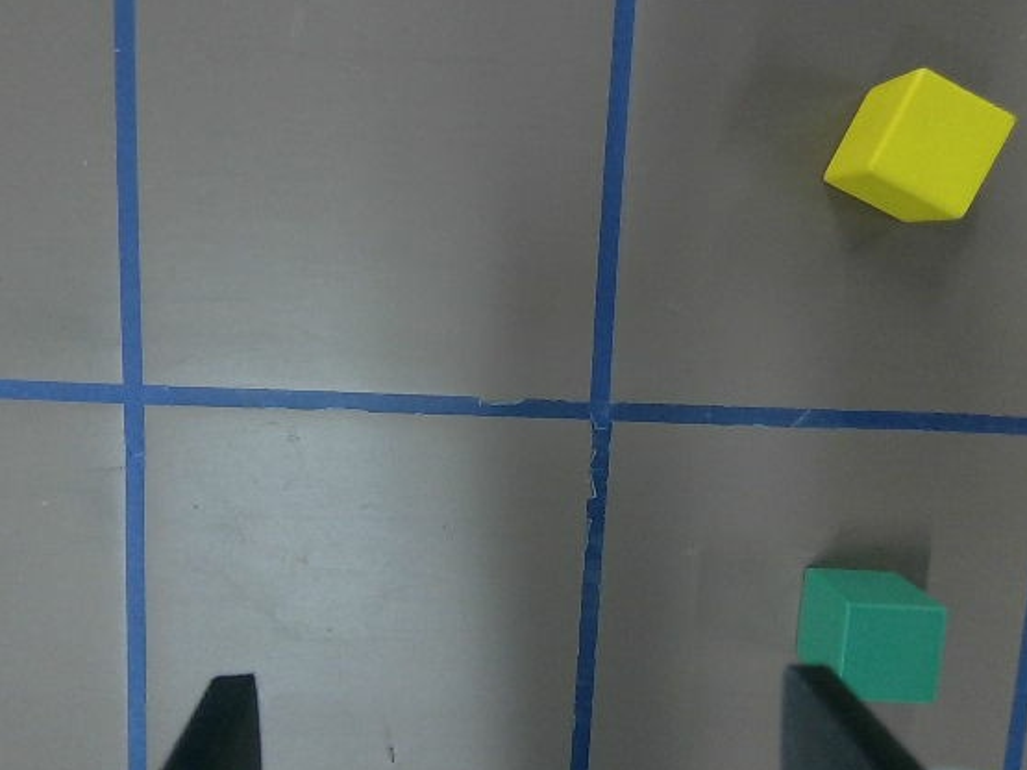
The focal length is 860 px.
How wide does the hand have to open to take the yellow block near [920, 145]?

Maybe 6.4 cm.

distance from the green block near [872, 626] to the yellow block near [920, 145]?

Around 22.4 cm, point to point.

